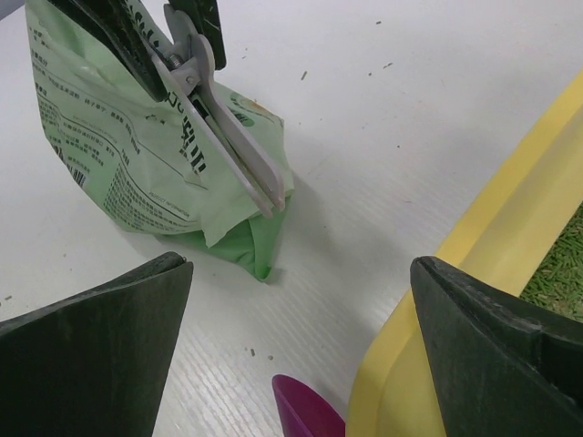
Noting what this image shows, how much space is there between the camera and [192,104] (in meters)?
0.167

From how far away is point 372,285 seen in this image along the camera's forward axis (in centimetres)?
26.2

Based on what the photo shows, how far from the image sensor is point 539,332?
0.074m

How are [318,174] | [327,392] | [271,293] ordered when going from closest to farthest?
[327,392] < [271,293] < [318,174]

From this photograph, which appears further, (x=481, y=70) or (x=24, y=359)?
(x=481, y=70)

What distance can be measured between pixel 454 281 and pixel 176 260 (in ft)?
0.303

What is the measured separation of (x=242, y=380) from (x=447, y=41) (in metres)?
0.329

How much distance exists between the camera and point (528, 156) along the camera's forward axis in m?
0.187

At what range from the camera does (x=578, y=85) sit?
0.647ft

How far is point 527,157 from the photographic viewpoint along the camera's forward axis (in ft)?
0.612

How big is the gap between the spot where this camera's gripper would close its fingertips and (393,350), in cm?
5.7

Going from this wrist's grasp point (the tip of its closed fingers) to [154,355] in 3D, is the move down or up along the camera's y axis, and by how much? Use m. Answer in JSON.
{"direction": "down", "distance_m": 0.023}

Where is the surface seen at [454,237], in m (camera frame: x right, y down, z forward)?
(0.076, 0.009, 0.181)

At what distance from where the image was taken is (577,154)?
0.442 ft

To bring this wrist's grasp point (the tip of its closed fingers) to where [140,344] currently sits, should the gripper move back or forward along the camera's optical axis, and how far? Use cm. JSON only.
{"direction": "back", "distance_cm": 4.2}

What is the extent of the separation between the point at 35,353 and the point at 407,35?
15.16 inches

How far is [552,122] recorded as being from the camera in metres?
0.192

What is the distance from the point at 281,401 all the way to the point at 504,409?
13.1 centimetres

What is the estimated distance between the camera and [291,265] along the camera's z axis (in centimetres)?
28.4

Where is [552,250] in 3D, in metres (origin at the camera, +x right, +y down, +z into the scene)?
(0.159, 0.020, 0.232)

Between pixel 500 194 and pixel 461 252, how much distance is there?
0.117 ft

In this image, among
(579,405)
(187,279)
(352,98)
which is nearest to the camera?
(579,405)

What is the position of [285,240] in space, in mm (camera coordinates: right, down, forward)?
(-4, 17, 294)

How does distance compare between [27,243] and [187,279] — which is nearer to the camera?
[187,279]

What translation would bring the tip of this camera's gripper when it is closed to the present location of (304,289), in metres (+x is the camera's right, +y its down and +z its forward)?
(0.006, 0.031, 0.124)

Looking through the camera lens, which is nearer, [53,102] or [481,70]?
[53,102]

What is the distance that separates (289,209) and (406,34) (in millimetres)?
208
